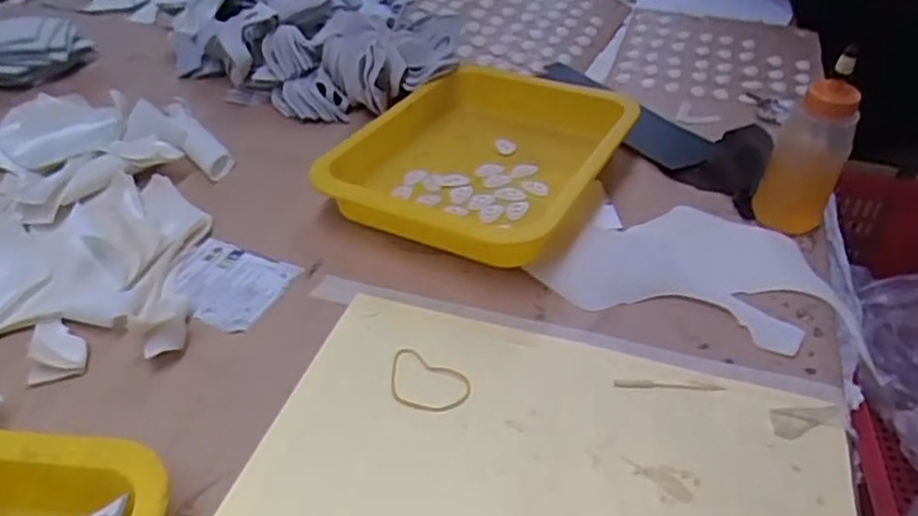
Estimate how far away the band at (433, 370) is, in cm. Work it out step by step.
Edge pixels: (391, 361), (469, 397)
Actual span ≈ 5.3 cm
Apparent span = √((469 - 391)² + (397 - 361)²) = 86 px
Focal length ≈ 710 px
Distance = focal length × actual span / apparent span = 710 × 5.3 / 86 = 43.8 cm
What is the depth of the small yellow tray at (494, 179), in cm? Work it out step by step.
Edge pixels: (308, 177), (638, 106)
Actual span ≈ 28.4 cm
Apparent span = √((638 - 308)² + (177 - 106)²) = 338 px
Distance = focal length × actual span / apparent span = 710 × 28.4 / 338 = 59.7 cm
